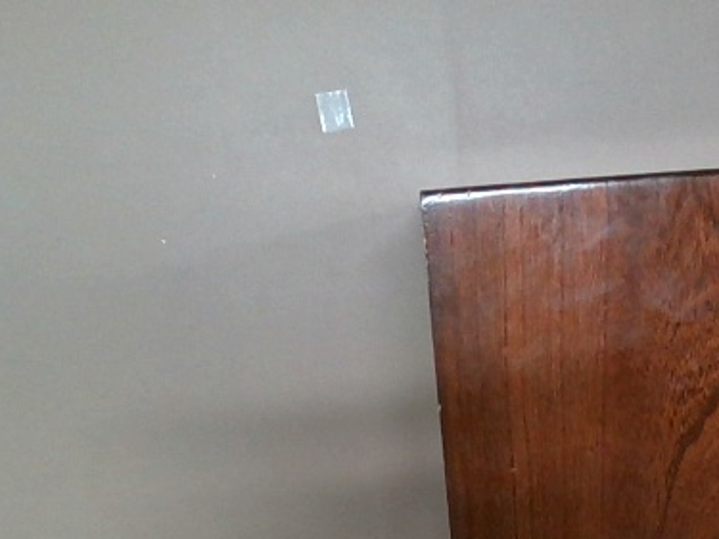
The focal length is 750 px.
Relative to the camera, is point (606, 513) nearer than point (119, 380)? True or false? True.
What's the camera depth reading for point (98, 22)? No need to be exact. 599 mm.
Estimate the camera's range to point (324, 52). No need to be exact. 588 mm.
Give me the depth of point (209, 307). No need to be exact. 606 mm.
